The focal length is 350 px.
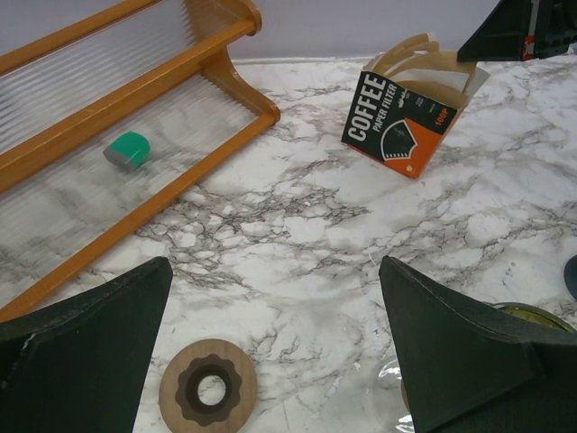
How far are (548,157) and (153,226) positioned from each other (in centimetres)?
63.8

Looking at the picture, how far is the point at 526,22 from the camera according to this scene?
0.312 metres

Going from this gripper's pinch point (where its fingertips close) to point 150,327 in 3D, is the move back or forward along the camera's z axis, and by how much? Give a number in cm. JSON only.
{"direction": "back", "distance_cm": 2.2}

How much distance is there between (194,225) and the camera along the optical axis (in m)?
0.478

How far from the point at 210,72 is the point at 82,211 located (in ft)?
0.995

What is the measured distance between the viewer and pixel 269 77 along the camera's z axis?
2.070 ft

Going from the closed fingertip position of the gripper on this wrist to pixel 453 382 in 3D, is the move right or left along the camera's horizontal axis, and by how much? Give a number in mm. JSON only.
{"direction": "right", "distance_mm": 46}

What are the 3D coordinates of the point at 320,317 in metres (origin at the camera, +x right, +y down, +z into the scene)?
(0.035, 0.117, 0.431)

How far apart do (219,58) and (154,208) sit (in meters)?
0.264

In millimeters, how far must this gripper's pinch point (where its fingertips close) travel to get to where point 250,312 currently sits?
296

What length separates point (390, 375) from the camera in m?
0.405

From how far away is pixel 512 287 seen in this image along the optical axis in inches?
18.46

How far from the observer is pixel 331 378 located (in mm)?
399

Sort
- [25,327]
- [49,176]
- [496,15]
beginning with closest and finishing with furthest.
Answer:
[25,327] < [496,15] < [49,176]

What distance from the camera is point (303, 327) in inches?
16.69

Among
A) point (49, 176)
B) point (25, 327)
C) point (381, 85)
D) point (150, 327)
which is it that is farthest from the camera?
point (49, 176)

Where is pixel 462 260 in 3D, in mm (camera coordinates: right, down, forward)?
(234, 54, 483)

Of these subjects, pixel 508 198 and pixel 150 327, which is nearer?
pixel 150 327

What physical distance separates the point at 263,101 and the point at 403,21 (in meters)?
0.319

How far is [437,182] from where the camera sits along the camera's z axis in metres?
0.544

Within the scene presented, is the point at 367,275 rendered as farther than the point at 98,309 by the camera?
Yes

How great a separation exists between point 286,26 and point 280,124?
0.186 metres

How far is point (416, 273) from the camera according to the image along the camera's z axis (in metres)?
0.122

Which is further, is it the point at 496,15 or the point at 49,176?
the point at 49,176

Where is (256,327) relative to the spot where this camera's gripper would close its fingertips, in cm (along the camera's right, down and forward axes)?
(-3.5, 10.8, 27.1)

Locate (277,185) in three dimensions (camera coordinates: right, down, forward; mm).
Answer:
(-21, -52, 520)

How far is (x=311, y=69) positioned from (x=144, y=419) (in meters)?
0.594
